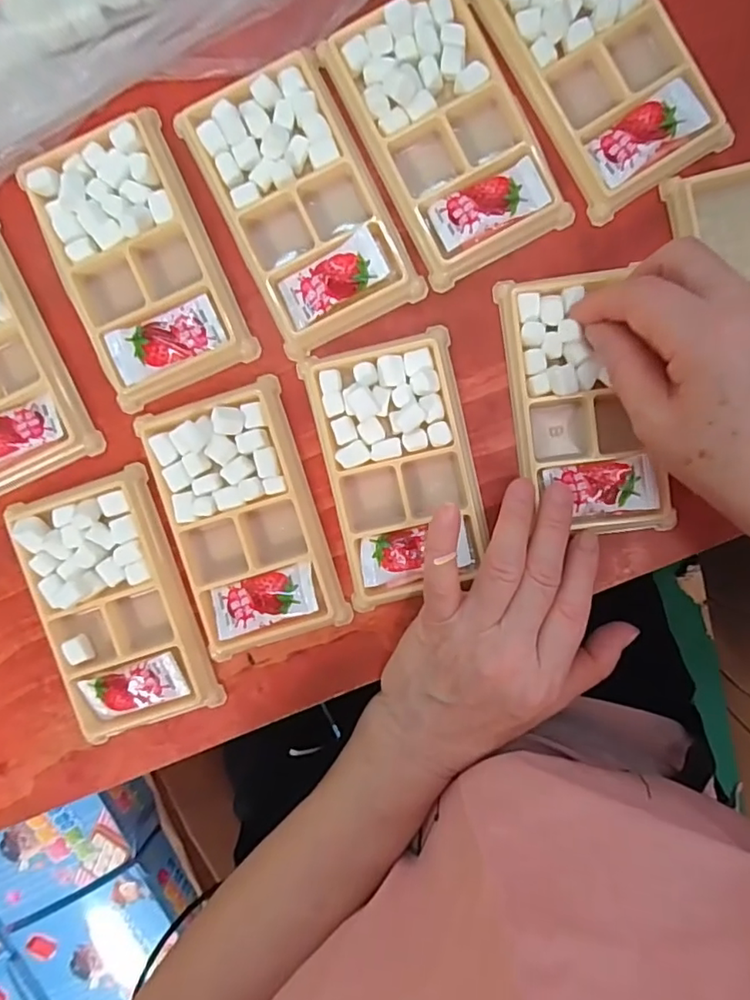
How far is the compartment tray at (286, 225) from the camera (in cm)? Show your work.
Endpoints: (237, 81), (360, 325)
Actual span ≈ 14.2 cm
Span in the image = √((360 − 237)² + (325 − 81)²) = 273 px
Focal length ≈ 570 px
Distance from the camera = focal length × actual span ÷ span in the image = 570 × 14.2 ÷ 273 = 29.6 cm
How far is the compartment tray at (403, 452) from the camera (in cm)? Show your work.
Endpoints: (360, 349), (417, 592)
Actual span ≈ 13.2 cm
Span in the image = √((417 − 360)² + (592 − 349)²) = 250 px
Distance from the camera = focal length × actual span ÷ span in the image = 570 × 13.2 ÷ 250 = 30.1 cm
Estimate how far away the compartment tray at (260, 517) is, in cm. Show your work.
Endpoints: (204, 398), (285, 640)
Actual span ≈ 13.5 cm
Span in the image = √((285 − 204)² + (640 − 398)²) = 255 px
Distance from the camera = focal length × actual span ÷ span in the image = 570 × 13.5 ÷ 255 = 30.2 cm
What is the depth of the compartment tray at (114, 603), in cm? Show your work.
Endpoints: (72, 488), (155, 723)
Actual span ≈ 13.5 cm
Span in the image = √((155 − 72)² + (723 − 488)²) = 249 px
Distance from the camera = focal length × actual span ÷ span in the image = 570 × 13.5 ÷ 249 = 30.9 cm
